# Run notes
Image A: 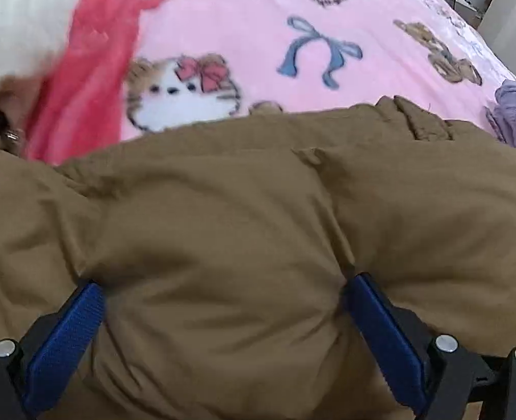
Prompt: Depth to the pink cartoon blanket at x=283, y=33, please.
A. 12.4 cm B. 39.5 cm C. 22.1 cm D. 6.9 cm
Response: B

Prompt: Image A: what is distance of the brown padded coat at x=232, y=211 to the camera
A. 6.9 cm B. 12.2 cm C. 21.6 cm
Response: B

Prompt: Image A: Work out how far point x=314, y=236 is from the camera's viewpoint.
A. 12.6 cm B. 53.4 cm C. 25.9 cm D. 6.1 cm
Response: A

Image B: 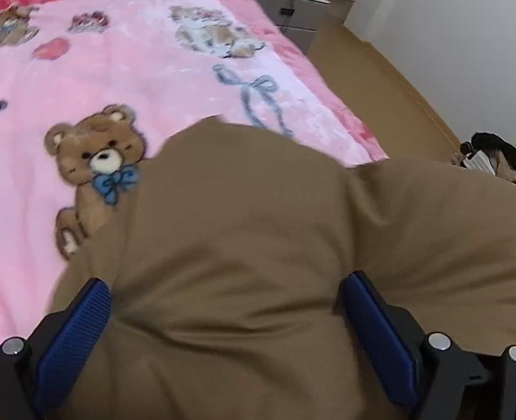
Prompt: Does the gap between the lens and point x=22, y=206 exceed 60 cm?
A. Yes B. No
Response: B

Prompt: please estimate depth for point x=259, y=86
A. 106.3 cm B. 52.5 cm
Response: B

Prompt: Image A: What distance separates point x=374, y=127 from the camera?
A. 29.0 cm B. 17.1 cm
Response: B

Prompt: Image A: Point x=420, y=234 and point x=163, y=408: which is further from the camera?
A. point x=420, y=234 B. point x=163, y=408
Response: A

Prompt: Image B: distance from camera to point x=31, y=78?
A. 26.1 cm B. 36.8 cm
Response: B

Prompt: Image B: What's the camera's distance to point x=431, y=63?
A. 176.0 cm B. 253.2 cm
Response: A

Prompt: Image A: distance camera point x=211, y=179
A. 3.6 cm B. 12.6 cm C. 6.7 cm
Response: B

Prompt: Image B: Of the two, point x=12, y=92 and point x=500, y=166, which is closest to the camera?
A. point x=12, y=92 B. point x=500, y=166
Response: A

